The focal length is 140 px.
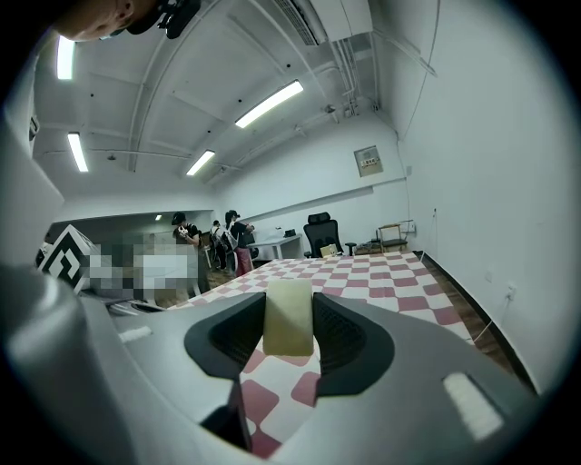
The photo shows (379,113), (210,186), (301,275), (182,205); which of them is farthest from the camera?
(210,186)

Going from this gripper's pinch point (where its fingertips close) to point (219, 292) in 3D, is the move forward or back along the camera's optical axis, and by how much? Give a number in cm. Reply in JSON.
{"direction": "forward", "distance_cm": 52.0}

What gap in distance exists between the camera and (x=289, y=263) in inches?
38.20

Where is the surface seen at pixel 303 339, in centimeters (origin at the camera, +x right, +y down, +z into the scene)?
(0.9, 7.6, 7.9)

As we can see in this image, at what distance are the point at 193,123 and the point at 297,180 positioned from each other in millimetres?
2593

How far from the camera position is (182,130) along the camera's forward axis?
6.924ft

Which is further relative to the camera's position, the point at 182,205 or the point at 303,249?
the point at 182,205

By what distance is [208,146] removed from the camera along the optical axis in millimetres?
2618

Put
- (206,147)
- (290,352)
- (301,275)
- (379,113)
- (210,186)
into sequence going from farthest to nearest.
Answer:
(210,186) → (206,147) → (379,113) → (301,275) → (290,352)

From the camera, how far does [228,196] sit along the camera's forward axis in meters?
4.39

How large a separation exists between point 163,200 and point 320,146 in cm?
464.4

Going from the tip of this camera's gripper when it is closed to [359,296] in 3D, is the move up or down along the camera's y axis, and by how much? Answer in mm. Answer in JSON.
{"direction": "down", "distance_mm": 174}

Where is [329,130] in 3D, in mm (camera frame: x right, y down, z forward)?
(856, -2114, 2547)

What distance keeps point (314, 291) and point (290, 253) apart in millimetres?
2989

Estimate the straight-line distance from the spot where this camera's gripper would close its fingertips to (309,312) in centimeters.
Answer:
2.8

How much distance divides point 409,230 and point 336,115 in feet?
8.77

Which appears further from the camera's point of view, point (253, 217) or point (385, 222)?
point (253, 217)

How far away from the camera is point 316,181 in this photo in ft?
9.43

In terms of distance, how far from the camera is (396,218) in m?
2.20

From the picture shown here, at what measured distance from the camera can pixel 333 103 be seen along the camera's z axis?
79.77 inches

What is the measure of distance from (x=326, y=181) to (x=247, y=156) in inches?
86.29

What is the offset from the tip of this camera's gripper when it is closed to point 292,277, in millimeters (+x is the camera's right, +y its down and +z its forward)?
(20, 208, 595)

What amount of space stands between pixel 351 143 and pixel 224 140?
9.364 feet

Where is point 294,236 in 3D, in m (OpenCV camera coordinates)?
(0.094, 0.189, 3.038)

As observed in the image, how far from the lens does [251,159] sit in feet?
12.06

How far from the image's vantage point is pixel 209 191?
456.2cm

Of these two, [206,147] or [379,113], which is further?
[206,147]
